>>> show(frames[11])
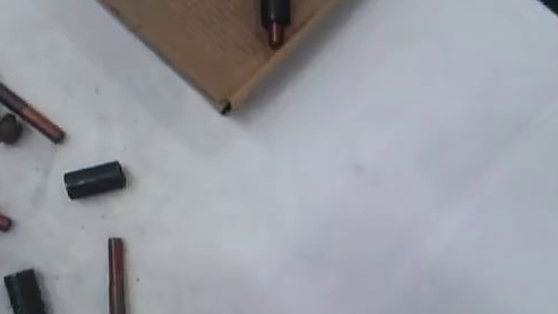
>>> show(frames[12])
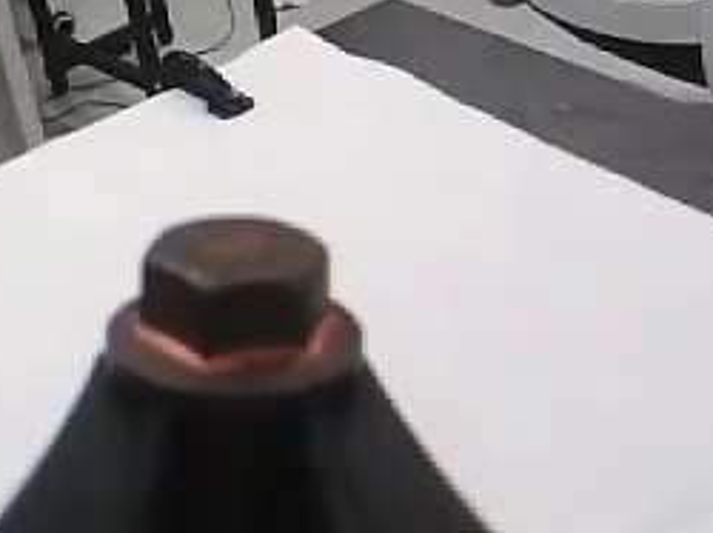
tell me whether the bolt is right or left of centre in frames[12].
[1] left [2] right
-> [1]
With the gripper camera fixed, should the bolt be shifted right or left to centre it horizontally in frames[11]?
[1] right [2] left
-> [1]
